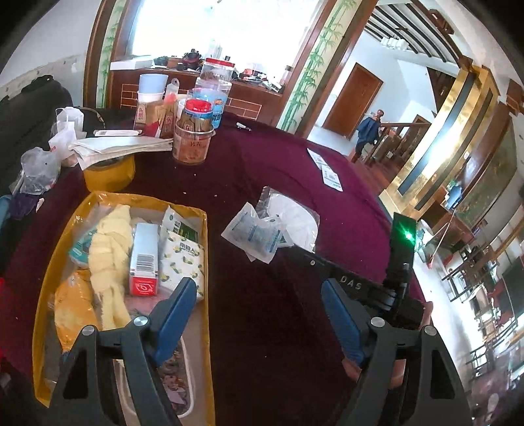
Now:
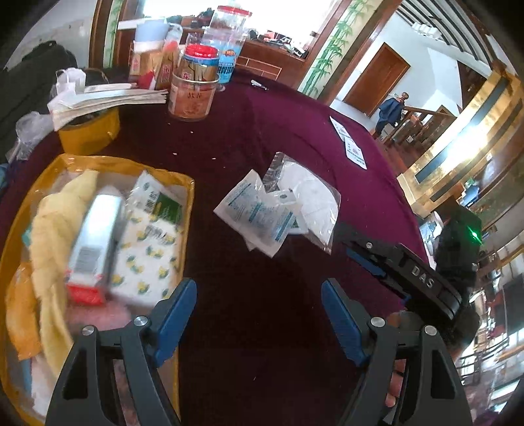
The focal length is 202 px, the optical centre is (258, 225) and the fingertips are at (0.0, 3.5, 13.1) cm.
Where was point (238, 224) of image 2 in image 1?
[241, 243]
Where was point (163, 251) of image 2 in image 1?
[193, 260]
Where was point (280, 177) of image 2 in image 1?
[268, 207]
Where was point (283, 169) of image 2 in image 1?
[270, 200]
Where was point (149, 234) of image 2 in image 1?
[183, 248]
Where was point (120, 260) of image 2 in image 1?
[165, 265]
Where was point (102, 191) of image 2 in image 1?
[137, 220]
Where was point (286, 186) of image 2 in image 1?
[274, 213]
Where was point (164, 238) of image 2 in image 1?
[192, 251]
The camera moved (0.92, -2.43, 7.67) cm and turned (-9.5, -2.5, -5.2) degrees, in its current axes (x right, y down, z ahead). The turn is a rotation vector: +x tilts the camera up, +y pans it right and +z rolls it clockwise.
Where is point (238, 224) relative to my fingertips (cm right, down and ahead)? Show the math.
Match in image 1: (241, 243)
Lens distortion: small
With the camera's turn undone = (241, 243) rotated by (9.5, 2.5, 5.2) degrees = (250, 208)
Disparity in y = 208 - 224 = -16 px
Pixels from centre = 208 - 225 = -17 px
Depth = (focal length * move down - pixels from centre * move ahead) / disparity = (202 * (-2.43) - (-17) * 7.67) / (-16) = (-490.86 - (-130.39)) / (-16) = -360.47 / (-16) = 22.5 cm
Right of the camera = (x - centre x) * depth / focal length = (238 - 258) * 22.5 / 202 = -2.2 cm
Down from the camera = (y - centre y) * depth / focal length = (224 - 225) * 22.5 / 202 = -0.1 cm
Offset = (right, down, depth) - fingertips = (-2.2, -0.1, 22.5) - (0.0, 3.5, 13.1) = (-2.2, -3.6, 9.4) cm
If I closed now, would that point be between the fingertips? no
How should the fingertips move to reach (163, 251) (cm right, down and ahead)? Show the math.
Match in image 1: (193, 260)
Lens distortion: too large to triangulate
Depth by eye ~ 14.5 cm
Right of the camera ~ -7.5 cm
Down from the camera ~ 2.0 cm
Offset = (right, down, depth) - fingertips = (-7.5, 2.0, 14.5) - (0.0, 3.5, 13.1) = (-7.5, -1.5, 1.4) cm
If I closed now, would that point be between the fingertips? no
